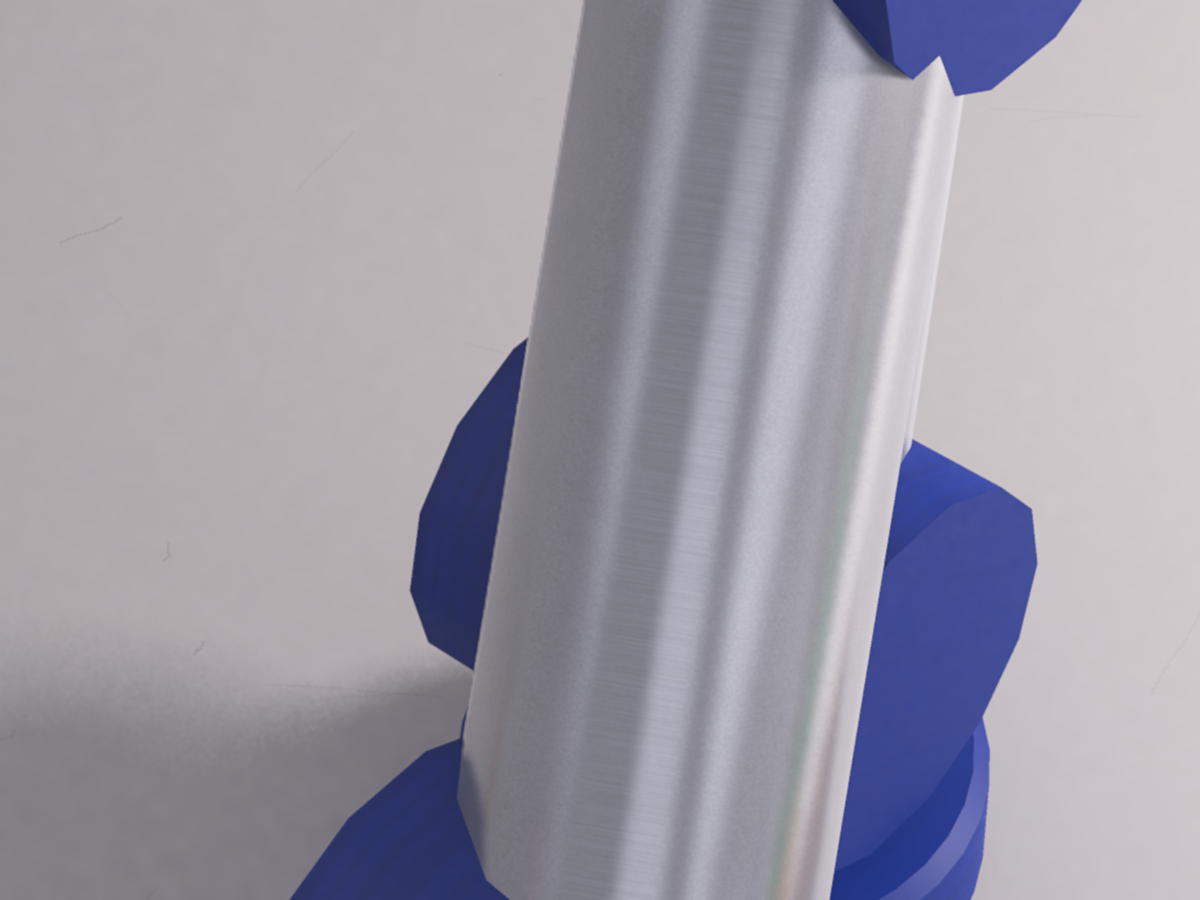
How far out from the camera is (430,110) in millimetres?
1091

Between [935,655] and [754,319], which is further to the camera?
[935,655]

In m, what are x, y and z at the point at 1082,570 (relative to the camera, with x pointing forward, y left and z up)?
(0.947, -0.127, -0.032)

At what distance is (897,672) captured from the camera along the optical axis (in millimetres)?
787

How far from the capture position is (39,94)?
1.100 meters

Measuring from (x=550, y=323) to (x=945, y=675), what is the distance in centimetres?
17.6

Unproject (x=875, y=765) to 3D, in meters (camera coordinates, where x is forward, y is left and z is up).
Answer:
(0.801, -0.061, -0.070)

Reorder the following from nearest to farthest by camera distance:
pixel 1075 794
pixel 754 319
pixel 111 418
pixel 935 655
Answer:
1. pixel 754 319
2. pixel 935 655
3. pixel 1075 794
4. pixel 111 418

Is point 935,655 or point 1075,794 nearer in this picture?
point 935,655

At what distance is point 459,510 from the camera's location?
0.802m

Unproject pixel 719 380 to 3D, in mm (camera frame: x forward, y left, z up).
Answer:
(656, -22, 13)

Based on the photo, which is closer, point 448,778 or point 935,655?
point 448,778

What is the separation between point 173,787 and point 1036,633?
0.737 feet

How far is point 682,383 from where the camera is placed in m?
0.657

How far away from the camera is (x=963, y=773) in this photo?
85.2 cm

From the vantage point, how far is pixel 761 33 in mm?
656

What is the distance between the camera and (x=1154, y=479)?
0.971m

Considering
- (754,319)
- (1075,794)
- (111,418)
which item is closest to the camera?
(754,319)

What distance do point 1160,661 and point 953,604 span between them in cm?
14.6

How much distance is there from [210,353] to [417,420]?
2.59 inches

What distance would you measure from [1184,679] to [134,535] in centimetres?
27.9

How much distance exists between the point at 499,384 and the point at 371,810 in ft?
0.494

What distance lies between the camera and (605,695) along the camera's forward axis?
658 millimetres
